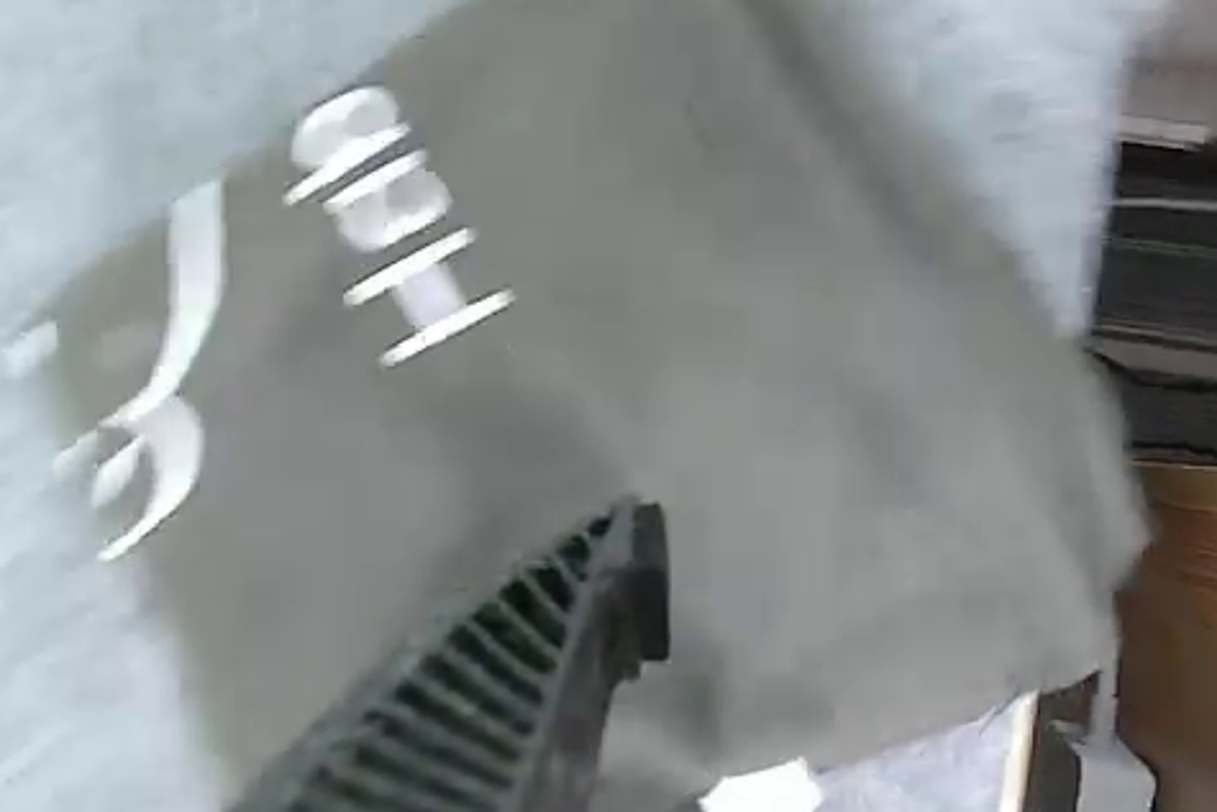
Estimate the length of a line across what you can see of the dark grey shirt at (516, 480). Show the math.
Actual span: about 18.4 cm
Edge pixels: (183, 667), (988, 218)
Span in the image = sqrt((988 - 183)^2 + (667 - 218)^2) = 922 px
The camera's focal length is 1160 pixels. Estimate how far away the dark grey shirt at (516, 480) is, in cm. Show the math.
Distance = focal length * actual span / span in the image = 1160 * 18.4 / 922 = 23.1 cm
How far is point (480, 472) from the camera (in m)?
0.226
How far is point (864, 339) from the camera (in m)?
0.218
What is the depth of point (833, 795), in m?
0.237
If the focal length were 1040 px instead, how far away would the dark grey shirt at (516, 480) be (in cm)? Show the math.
Distance = focal length * actual span / span in the image = 1040 * 18.4 / 922 = 20.8 cm
